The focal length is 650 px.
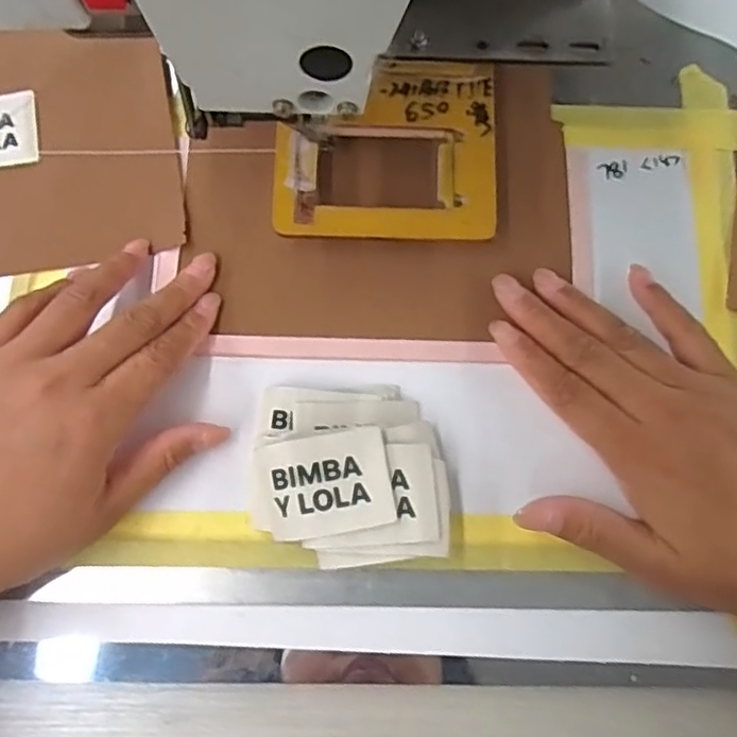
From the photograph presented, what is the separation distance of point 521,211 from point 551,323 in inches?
2.59

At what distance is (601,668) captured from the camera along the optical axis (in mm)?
275

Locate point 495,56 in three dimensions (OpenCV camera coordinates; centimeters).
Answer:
(6.2, -15.3, 31.8)

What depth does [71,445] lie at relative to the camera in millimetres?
247

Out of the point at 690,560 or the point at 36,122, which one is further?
the point at 36,122

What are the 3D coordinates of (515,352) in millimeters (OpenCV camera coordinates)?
(68, -8, 298)

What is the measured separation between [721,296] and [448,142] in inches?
6.00

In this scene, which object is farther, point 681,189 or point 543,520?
point 681,189

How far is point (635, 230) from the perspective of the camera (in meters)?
0.33

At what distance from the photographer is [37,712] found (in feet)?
0.95

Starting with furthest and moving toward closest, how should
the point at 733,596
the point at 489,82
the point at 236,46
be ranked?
1. the point at 489,82
2. the point at 733,596
3. the point at 236,46

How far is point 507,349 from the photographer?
11.82 inches

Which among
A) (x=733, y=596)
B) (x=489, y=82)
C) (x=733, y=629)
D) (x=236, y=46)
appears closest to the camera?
(x=236, y=46)

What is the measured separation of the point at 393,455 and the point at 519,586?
3.21 inches

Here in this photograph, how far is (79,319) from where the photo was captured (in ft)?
0.92

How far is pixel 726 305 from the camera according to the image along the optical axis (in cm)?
31.3

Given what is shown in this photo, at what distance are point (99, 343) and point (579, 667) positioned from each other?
24.4cm

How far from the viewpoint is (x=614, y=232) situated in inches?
12.85

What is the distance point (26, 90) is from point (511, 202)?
256 mm

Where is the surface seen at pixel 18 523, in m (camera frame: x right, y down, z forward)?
(-0.132, 0.058, 0.243)

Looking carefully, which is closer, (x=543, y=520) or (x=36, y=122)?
(x=543, y=520)

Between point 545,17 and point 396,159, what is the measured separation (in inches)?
3.99

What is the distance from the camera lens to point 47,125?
1.093 feet
